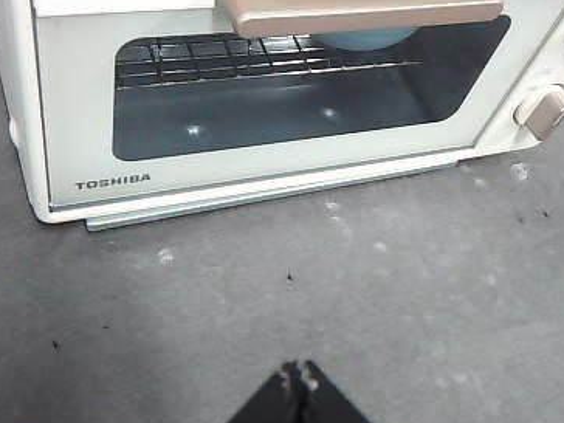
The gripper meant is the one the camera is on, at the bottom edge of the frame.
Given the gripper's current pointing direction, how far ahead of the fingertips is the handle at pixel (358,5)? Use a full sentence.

The fingertips would draw even with the handle at pixel (358,5) after a forward move of 21.9 cm.

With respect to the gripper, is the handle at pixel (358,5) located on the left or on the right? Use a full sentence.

The lateral correction needed for the handle at pixel (358,5) is to the right.

